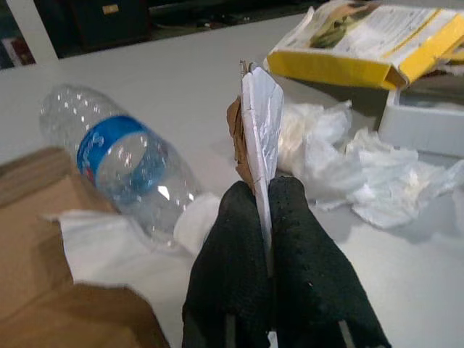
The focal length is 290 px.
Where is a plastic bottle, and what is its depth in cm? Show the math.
Pixel: (133, 166)
Opposite edges: (95, 186), (146, 127)
Size in pixels = sqrt((146 - 95)**2 + (186 - 127)**2) = 78 px
True size ~ 4.6 cm
Distance = focal length * true size / size in pixels = 290 * 4.6 / 78 = 17.1 cm
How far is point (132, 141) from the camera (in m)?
0.170
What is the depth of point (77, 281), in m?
0.124
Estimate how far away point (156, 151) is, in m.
0.170
